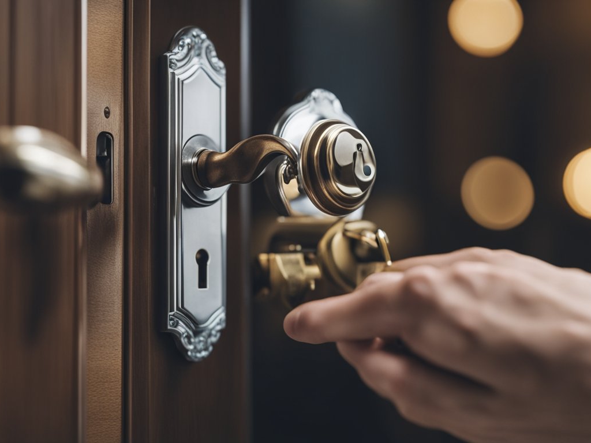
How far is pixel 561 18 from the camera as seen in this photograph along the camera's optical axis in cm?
81

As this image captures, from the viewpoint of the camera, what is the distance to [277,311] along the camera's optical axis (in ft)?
1.65

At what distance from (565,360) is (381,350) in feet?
0.29

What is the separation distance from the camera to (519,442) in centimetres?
30

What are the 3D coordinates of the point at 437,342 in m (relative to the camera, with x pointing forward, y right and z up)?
(0.27, 0.07, -0.06)

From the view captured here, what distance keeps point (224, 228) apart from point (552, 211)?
0.59 meters

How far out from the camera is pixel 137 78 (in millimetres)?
344

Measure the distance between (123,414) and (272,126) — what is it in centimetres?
22

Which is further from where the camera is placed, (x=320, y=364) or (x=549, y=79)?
(x=549, y=79)

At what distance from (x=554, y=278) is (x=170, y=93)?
25 cm

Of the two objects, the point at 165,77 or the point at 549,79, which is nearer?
the point at 165,77

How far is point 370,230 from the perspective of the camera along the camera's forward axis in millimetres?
440

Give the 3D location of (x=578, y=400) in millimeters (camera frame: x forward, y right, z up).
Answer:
(270, 137, -87)

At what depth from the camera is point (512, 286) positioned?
277 millimetres

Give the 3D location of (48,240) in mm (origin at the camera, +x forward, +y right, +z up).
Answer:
(239, -110, -9)

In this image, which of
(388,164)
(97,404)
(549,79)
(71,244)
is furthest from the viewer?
(549,79)

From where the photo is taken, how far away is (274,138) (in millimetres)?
327

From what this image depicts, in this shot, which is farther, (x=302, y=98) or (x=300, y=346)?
(x=300, y=346)

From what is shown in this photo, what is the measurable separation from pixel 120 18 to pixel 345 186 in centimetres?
18

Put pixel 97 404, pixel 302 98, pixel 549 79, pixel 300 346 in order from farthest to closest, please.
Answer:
pixel 549 79, pixel 300 346, pixel 302 98, pixel 97 404

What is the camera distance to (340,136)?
327 millimetres

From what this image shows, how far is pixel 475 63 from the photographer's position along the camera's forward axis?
2.59 feet

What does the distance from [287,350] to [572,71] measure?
609mm
